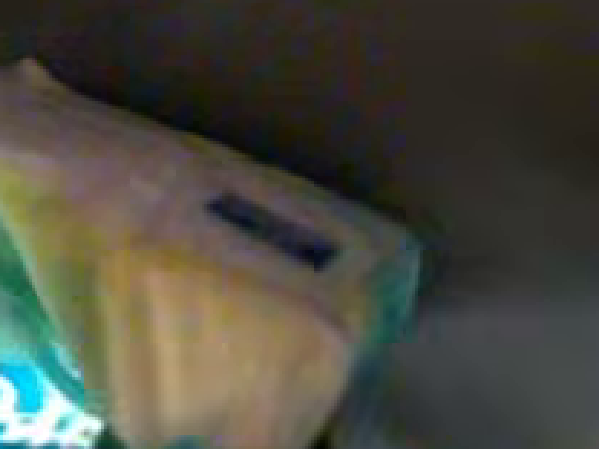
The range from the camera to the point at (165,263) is 8 centimeters.
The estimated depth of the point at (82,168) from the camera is 9 centimeters.
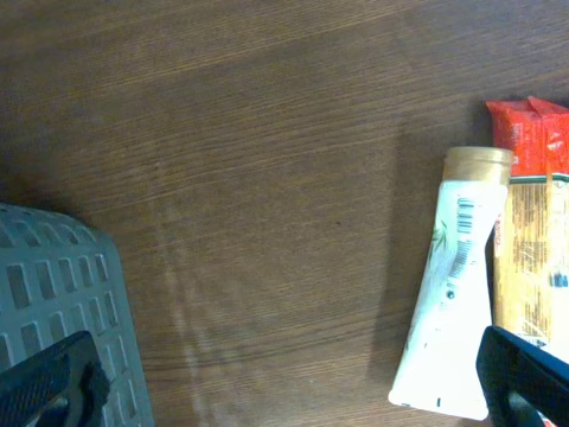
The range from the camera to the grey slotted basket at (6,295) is 21 centimeters.
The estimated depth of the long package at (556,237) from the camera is 28 centimeters.
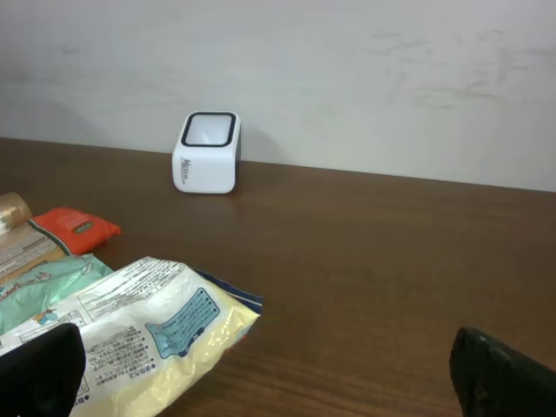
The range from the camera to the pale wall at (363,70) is 55 centimeters.
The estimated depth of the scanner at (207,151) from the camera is 53 centimeters.
